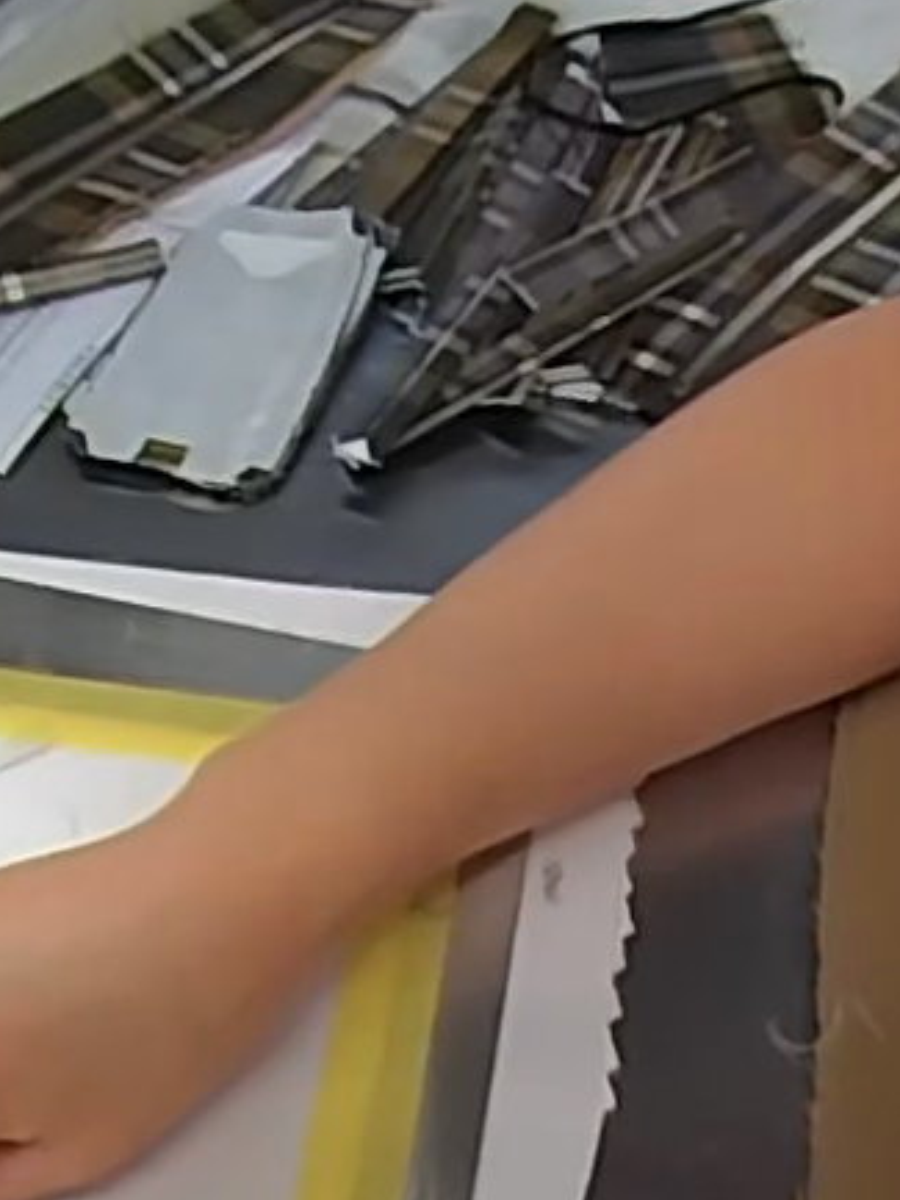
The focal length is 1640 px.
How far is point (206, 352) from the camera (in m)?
0.53
